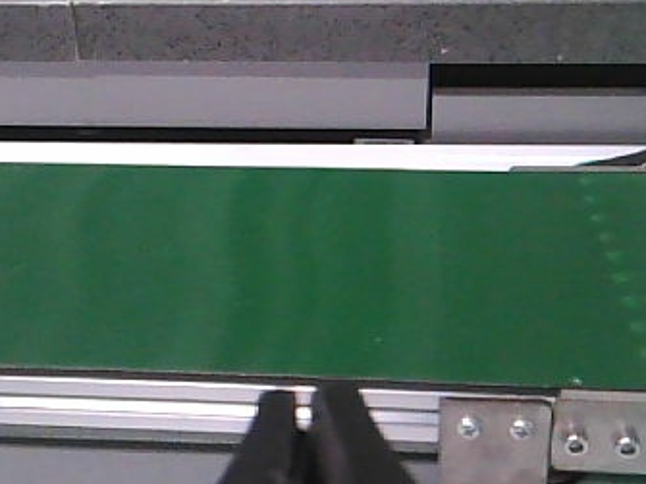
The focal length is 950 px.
1. What depth would a depth sensor at the camera report for the spot at (8,128) in cm?
63.9
2. What distance is the spot at (274,180) from the camera at in cm?
41.9
3. How much farther away does the spot at (373,54) sit than the spot at (469,193) in cm?
17.7
4. Who's farther from the camera here, the spot at (149,170) or the spot at (349,315)?
spot at (149,170)
5. the depth at the spot at (97,444) in cm?
35.9
6. In the actual world, the spot at (8,128) is how far from the spot at (274,180) in cm?
29.6
7. Estimate the distance that separates the spot at (373,54) and the spot at (97,444). Answer in cm.
31.6
